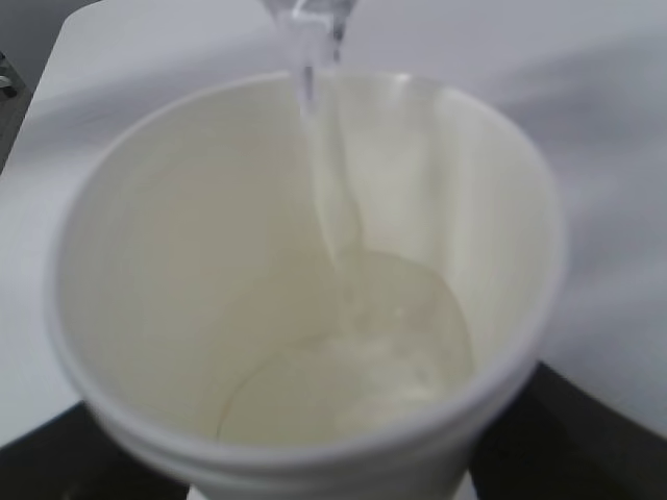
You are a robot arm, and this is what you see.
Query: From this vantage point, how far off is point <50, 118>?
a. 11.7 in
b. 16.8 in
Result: b.
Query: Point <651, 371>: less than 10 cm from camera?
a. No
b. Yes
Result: a.
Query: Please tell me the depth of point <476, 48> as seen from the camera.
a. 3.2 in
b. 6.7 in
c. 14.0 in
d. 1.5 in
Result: c.
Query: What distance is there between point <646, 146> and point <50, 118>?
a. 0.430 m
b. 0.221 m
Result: a.
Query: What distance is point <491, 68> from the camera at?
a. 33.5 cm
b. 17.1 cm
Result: a.
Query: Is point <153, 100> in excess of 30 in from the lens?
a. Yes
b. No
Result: b.
